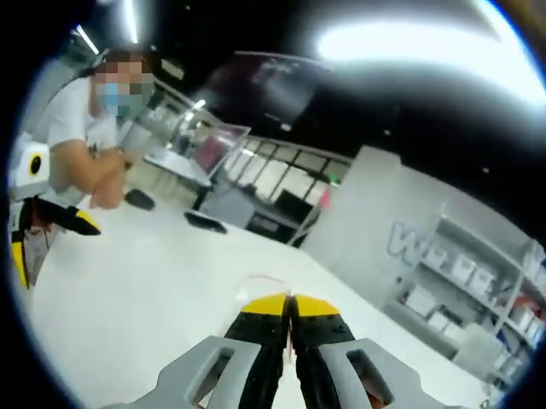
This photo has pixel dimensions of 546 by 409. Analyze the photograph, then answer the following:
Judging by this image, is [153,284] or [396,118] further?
[396,118]

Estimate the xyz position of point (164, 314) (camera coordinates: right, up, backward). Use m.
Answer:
(-0.172, -0.149, -0.186)

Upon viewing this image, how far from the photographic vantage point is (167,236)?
377 mm

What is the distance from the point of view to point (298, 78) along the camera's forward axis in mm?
545

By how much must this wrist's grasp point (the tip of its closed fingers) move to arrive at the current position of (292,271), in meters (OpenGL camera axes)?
(0.021, -0.191, -0.589)

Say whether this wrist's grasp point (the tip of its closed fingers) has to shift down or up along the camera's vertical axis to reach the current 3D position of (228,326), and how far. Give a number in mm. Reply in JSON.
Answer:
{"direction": "down", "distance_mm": 140}

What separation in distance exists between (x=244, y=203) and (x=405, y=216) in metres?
2.33

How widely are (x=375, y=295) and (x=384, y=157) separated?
2202mm

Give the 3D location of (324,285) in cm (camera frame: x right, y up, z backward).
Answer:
(18.4, -34.1, -76.6)

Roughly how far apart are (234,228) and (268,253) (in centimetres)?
18.9

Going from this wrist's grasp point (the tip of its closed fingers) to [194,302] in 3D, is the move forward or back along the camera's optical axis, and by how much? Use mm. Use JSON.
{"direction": "forward", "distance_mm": 128}

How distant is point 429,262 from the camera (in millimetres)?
1493

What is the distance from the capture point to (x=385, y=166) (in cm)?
259.9

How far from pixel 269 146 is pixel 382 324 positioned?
5.62 metres

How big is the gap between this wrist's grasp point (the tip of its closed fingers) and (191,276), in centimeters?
28.1

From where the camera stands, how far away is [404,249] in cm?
212.2

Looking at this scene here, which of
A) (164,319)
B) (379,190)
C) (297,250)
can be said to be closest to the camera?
(164,319)

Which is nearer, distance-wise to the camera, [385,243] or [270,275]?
[270,275]

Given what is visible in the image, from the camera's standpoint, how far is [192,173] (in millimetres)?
580

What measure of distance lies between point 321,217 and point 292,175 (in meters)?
2.03

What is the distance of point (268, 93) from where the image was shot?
573 millimetres

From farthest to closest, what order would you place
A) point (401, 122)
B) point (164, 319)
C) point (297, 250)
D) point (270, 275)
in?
point (401, 122)
point (297, 250)
point (270, 275)
point (164, 319)

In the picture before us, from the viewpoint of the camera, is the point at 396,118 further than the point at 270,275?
Yes

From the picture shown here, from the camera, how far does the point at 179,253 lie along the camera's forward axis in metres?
0.35

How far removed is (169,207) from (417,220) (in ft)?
9.25

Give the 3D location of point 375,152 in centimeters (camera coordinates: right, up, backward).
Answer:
(158.1, 101.2, -274.1)

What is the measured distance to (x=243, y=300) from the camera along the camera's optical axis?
35.1cm
